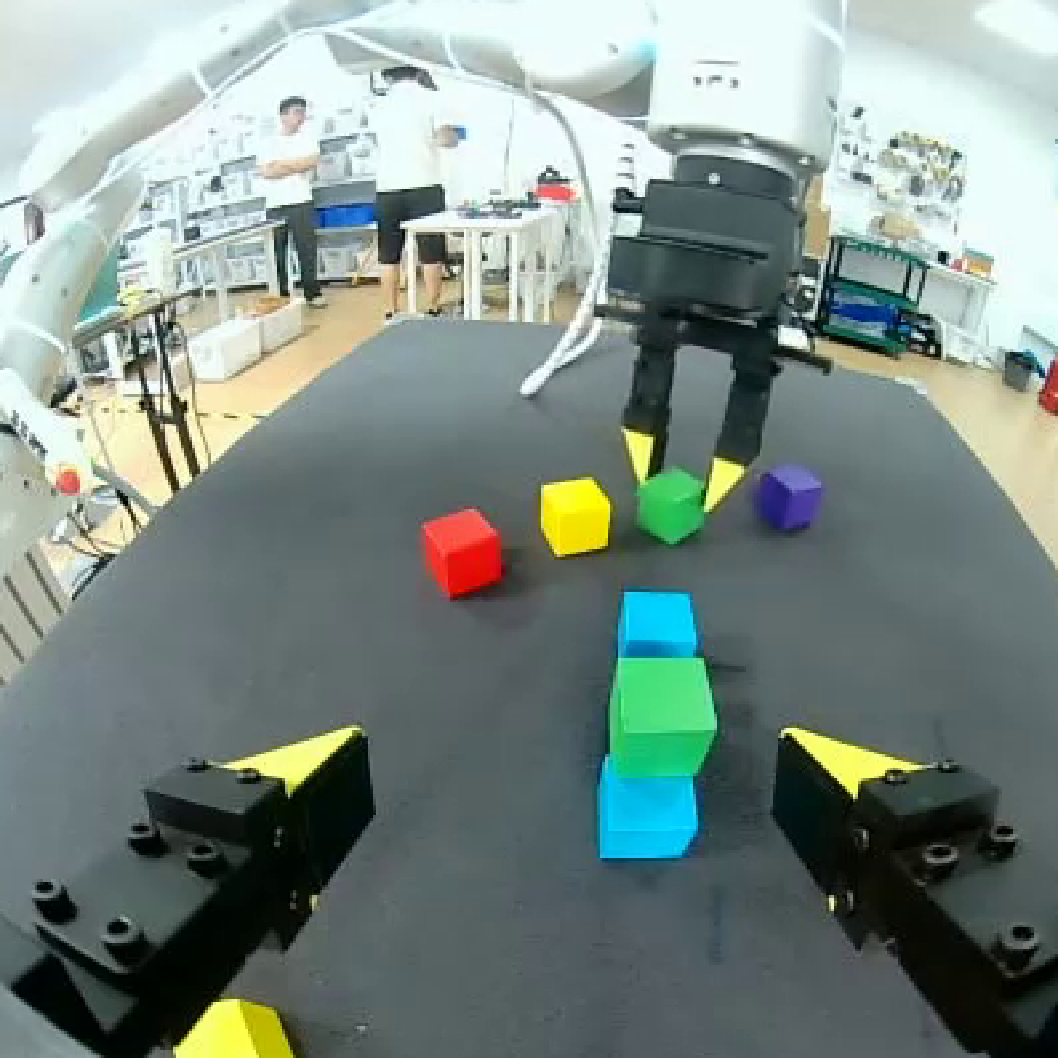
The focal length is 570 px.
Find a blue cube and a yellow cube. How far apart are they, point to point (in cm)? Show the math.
Blue cube: at (656, 627), depth ≈ 23.7 cm
Yellow cube: at (571, 505), depth ≈ 30.7 cm
Offset across the image ≈ 6.8 cm
Depth offset = 30.7 − 23.7 = 7.0 cm
Total distance = √(offset across the image² + depth offset²) = √(6.8² + 7.0²) = 9.8 cm
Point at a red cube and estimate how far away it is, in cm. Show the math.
Pixel: (465, 558)
Edge pixels: (451, 514), (476, 588)
Span in pixels = √((476 − 451)² + (588 − 514)²) = 78 px
Actual span ≈ 4.0 cm
Distance from the camera = focal length × actual span / span in pixels = 570 × 4.0 / 78 = 29.2 cm
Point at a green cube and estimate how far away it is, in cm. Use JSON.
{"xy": [662, 694], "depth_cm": 17.3}
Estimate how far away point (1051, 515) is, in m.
1.932
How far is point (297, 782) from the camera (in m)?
0.075
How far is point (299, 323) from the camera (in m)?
2.928
